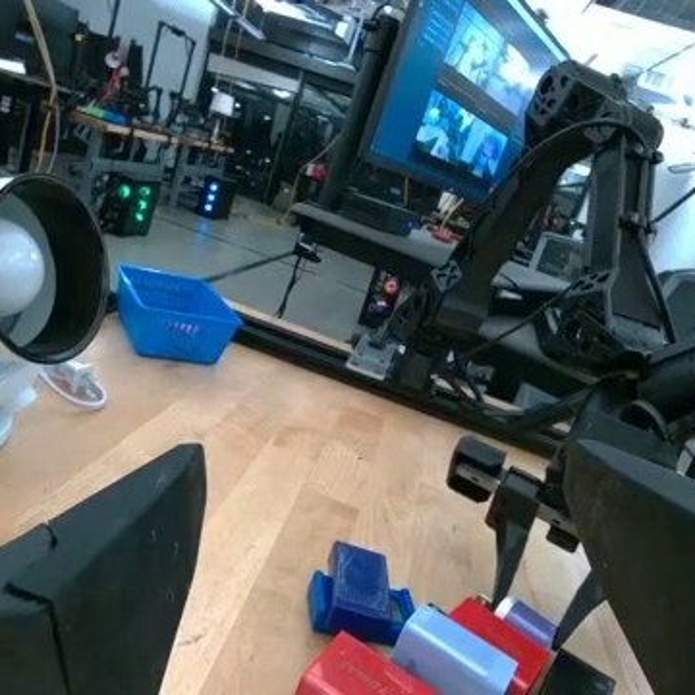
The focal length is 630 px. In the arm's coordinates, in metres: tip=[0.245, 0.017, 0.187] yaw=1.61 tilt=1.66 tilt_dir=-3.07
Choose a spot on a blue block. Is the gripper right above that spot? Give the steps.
Blue block: pixel (356, 607)
Spot straight below the gripper: below the image
Offset right in the image ~ 0.059 m
Offset up in the image ~ 0.190 m
Image right, in the arm's axes = (cos(yaw), sin(yaw)) = (cos(1.61), sin(1.61)) = (-0.039, 0.999)
Image up, in the arm's axes = (-sin(yaw), cos(yaw)) = (-0.999, -0.039)
Move = offset right * image right + offset up * image up = 0.059 * (-0.039, 0.999) + 0.190 * (-0.999, -0.039) = (-0.192, 0.052) m
New position = tip + move = (0.245, 0.017) + (-0.192, 0.052) = (0.053, 0.069) m
Length of the move = sqrt((-0.192)**2 + 0.052**2) = 0.199 m
Lined up (within 0.02 m)? 0.199 >= 0.02, so no
